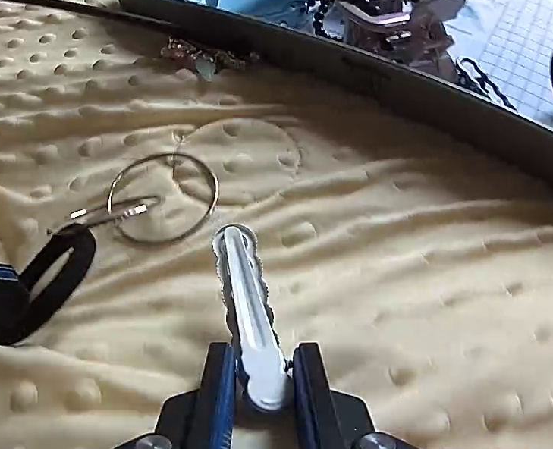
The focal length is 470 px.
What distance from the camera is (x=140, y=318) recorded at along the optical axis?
140 mm

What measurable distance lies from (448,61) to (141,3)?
0.578ft

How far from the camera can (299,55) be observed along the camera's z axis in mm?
214

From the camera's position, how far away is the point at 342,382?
118 mm

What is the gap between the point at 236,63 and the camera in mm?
223

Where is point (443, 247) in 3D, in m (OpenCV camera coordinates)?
(0.058, 0.008, 0.154)

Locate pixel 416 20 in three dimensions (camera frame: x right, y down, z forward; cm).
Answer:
(6.3, -9.1, 18.9)

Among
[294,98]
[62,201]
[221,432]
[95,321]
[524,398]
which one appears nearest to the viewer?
[221,432]

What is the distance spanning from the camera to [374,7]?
0.200 meters

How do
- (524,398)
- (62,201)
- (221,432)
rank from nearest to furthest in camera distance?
(221,432)
(524,398)
(62,201)

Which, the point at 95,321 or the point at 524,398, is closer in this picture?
the point at 524,398

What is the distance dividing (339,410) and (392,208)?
0.096 metres

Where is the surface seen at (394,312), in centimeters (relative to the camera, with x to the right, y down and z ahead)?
(3.5, 2.6, 13.4)

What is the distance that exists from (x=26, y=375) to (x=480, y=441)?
133mm

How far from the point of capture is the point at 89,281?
0.508 ft

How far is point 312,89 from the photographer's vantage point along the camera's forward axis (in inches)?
8.46

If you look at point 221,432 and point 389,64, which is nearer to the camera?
point 221,432

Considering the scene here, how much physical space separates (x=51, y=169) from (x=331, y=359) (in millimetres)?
146

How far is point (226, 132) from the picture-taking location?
20.2 centimetres

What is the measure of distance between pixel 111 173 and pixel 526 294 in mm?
166

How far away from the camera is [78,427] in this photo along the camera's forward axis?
113 mm

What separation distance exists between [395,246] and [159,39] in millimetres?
177

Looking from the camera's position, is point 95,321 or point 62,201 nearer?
point 95,321
